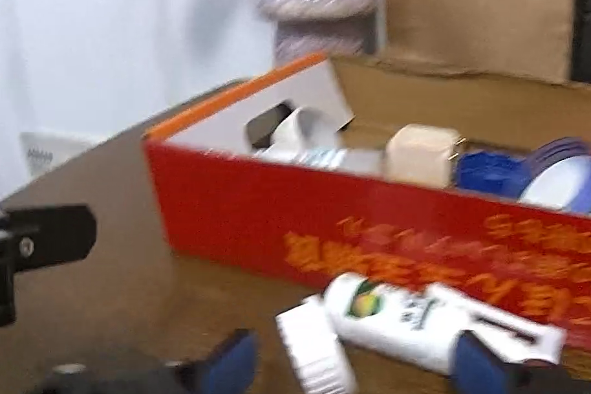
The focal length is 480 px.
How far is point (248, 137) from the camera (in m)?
0.310
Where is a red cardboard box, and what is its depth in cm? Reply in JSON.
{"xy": [484, 249], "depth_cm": 18.7}
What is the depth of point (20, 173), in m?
1.086
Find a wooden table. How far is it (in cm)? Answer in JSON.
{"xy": [160, 308], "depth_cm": 22.6}
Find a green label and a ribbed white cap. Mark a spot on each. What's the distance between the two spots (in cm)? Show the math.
Green label: pixel (407, 321), depth ≈ 18.5 cm
Ribbed white cap: pixel (319, 356), depth ≈ 15.8 cm
Difference in the image plane ≈ 3.3 cm
Depth difference = 18.5 - 15.8 = 2.7 cm
Straight-line distance = sqrt(difference in the image plane^2 + depth difference^2) = sqrt(3.3^2 + 2.7^2) = 4.3 cm
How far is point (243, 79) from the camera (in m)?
0.617
